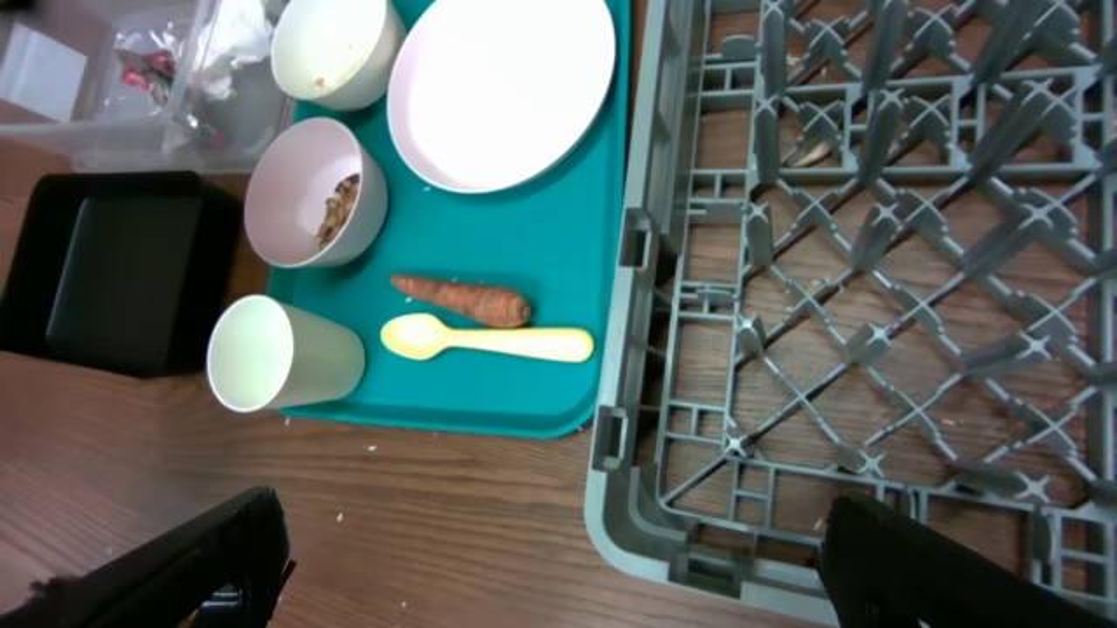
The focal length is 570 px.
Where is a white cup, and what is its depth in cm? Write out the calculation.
Pixel: (285, 360)
Edge pixels: (286, 306), (286, 405)
Size in the image = 405 - 306 = 99 px
Actual size: about 6.5 cm
Depth = focal length * actual size / size in the image = 570 * 6.5 / 99 = 37.4 cm
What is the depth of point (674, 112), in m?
0.314
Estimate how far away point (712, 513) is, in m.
0.320
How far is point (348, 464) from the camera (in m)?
0.432
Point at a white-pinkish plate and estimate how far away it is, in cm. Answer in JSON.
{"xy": [501, 72], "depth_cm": 43.4}
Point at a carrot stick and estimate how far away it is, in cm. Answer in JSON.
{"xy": [491, 304], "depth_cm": 37.6}
